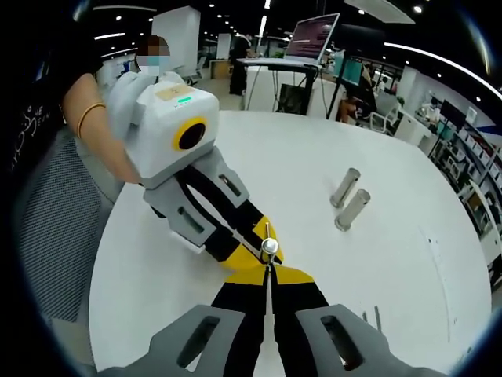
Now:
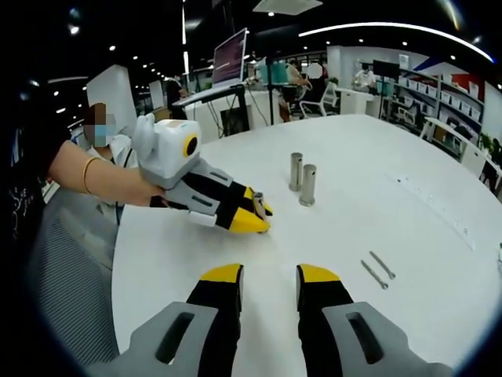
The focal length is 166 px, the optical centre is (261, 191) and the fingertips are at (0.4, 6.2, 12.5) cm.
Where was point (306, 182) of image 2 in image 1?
[352, 206]
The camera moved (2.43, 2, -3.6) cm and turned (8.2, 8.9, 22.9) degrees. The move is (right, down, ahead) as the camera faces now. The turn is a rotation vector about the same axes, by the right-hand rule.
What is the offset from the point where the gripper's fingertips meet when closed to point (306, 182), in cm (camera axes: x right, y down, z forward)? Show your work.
Match in image 1: (352, 206)
Lens distortion: too large to triangulate
Depth ≈ 23.3 cm
Right of the camera = (x − centre x) × depth ÷ focal length = (306 − 261) × 23.3 ÷ 166 = 6.3 cm
Down from the camera = (y − centre y) × depth ÷ focal length = (182 − 191) × 23.3 ÷ 166 = -1.3 cm
Offset = (right, down, depth) − fingertips = (6.3, -1.3, 23.3) − (0.4, 6.2, 12.5) = (5.9, -7.5, 10.8) cm
Between the fingers? no
